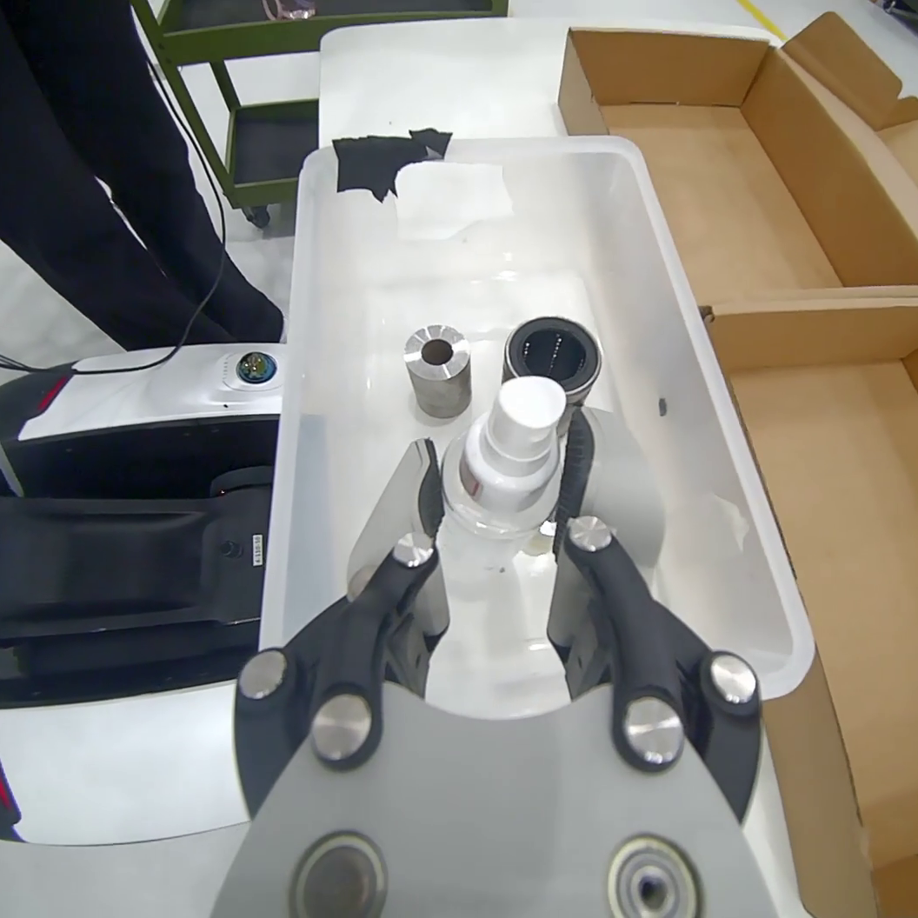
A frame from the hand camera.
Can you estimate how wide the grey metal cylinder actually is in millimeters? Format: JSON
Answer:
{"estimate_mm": 35}
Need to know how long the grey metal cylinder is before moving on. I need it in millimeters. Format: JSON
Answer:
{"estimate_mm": 59}
